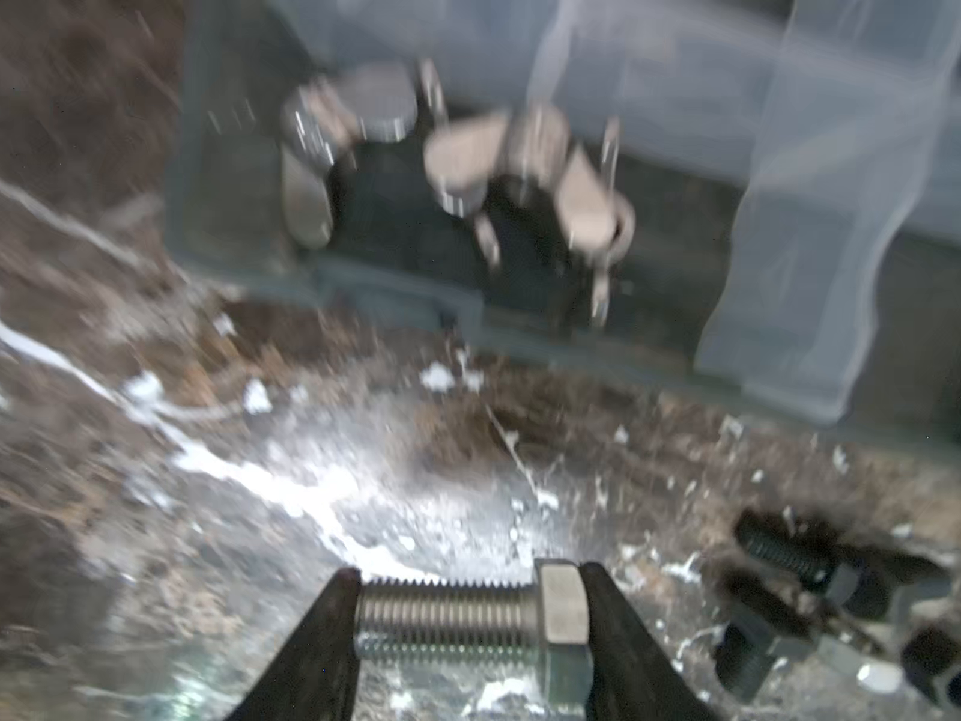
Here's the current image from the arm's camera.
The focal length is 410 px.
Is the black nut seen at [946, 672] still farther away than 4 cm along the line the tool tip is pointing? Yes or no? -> No.
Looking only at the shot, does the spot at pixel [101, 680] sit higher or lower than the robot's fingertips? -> Lower.
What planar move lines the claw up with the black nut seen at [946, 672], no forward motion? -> 16.7 cm right; 6.8 cm down.
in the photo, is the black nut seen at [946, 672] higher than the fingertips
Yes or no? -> No.
